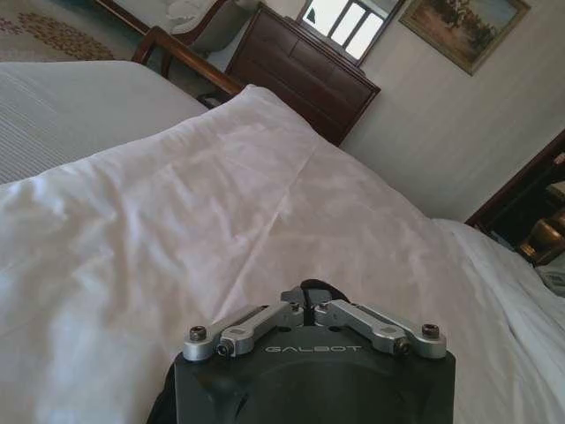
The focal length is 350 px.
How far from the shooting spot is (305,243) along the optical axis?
661 millimetres

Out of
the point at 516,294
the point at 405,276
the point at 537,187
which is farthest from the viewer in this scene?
the point at 537,187

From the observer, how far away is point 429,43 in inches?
113.23

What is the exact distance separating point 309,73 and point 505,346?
93.63 inches

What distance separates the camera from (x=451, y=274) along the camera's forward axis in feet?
3.269

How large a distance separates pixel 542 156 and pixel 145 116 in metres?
3.243

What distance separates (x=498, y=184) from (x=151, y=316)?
360.6 centimetres

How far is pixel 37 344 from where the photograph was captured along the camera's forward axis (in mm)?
271

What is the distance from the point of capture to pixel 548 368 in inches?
32.97

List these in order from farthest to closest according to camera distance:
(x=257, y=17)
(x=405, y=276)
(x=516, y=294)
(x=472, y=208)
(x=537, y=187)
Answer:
1. (x=472, y=208)
2. (x=537, y=187)
3. (x=257, y=17)
4. (x=516, y=294)
5. (x=405, y=276)

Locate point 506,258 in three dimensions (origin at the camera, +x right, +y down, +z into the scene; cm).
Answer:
(95.4, 18.5, 148.2)

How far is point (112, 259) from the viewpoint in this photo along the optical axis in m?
0.381

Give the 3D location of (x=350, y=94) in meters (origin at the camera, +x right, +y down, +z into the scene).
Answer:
(0.523, -0.949, 2.721)

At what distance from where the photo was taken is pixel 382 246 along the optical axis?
2.895 ft

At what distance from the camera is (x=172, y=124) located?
1122 millimetres

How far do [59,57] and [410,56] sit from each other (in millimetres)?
2594

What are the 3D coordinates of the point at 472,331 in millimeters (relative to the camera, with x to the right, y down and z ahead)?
(434, 268, 793)

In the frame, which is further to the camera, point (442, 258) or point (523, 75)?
point (523, 75)

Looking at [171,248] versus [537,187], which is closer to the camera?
[171,248]

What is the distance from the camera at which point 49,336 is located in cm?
28.0

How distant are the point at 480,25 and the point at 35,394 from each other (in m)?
3.479

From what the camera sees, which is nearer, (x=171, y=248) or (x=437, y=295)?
(x=171, y=248)

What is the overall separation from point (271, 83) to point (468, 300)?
234.3cm
